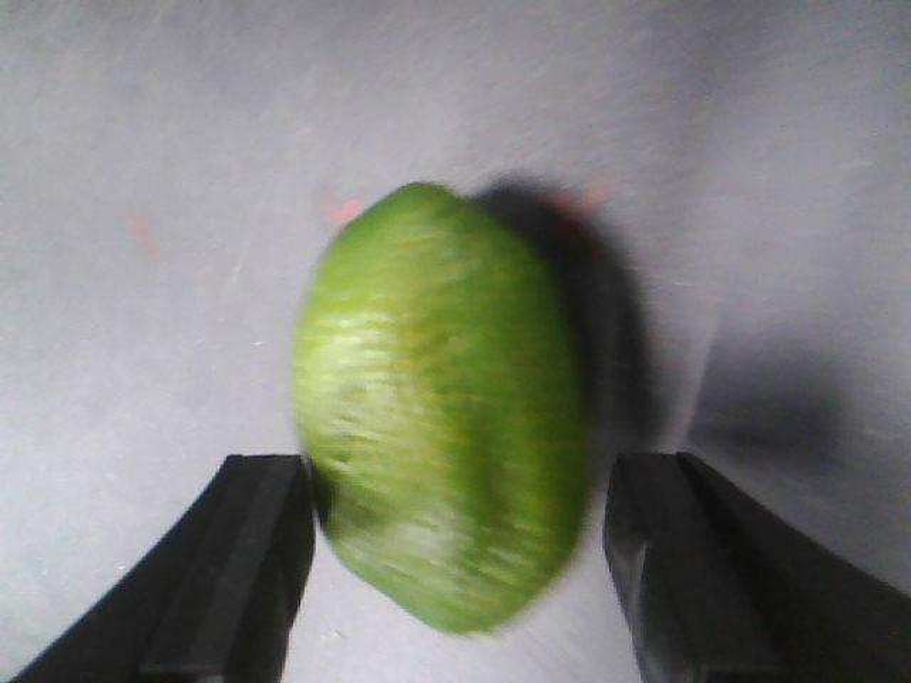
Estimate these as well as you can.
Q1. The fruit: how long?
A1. about 0.077 m

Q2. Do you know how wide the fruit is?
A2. about 0.049 m

